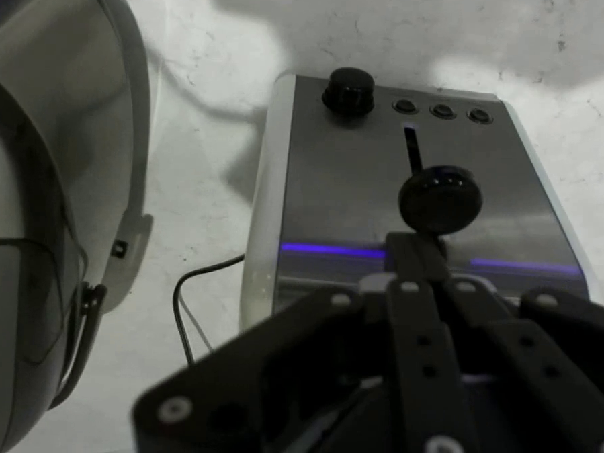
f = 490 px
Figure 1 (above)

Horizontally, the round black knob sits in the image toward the right.
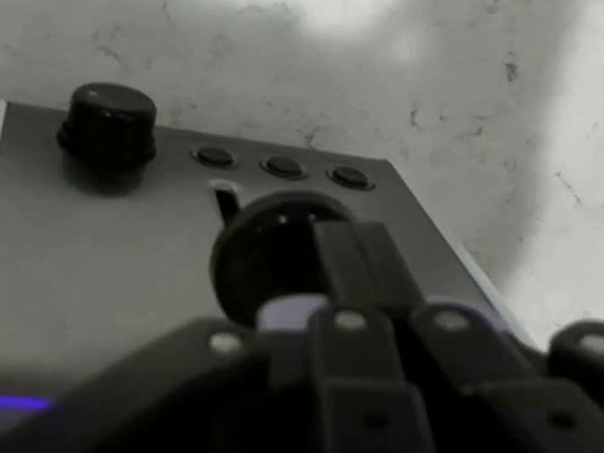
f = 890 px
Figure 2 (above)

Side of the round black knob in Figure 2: left.
